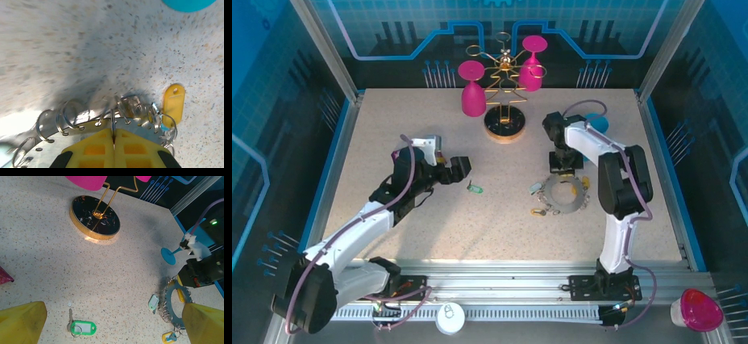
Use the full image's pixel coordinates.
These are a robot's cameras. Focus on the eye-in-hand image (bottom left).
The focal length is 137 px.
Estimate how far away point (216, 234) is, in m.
0.261
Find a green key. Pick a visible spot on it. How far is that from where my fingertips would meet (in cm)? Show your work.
Where the fingertips would meet: at (113, 309), depth ≈ 9.3 cm
Green key: at (83, 328), depth ≈ 24.5 cm
Ahead = object depth - fingertip depth = 24.5 - 9.3 = 15.2 cm
Right of the fingertips ≈ -5.4 cm
Down from the fingertips ≈ 8.9 cm
Straight-line distance = √(ahead² + right² + down²) = √(15.2² + (-5.4)² + 8.9²) = 18.4 cm
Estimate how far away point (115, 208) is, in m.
0.502
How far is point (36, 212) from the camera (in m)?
0.320
